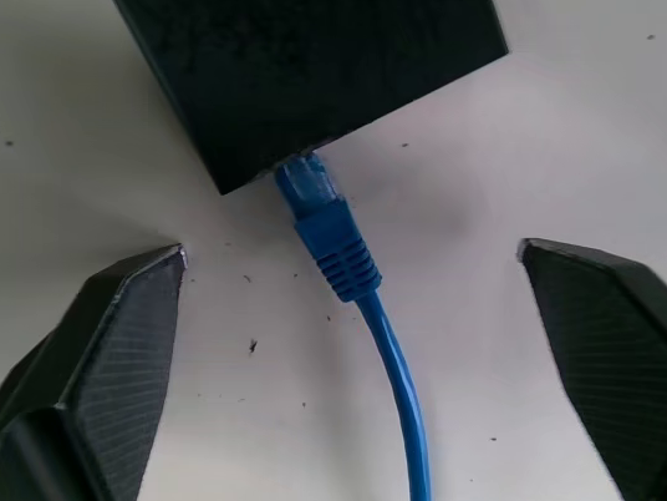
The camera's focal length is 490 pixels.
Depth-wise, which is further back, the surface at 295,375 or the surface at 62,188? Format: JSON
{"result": "surface at 295,375"}

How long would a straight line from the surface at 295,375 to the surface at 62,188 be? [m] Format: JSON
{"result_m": 0.064}

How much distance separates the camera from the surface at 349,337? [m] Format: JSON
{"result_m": 0.114}

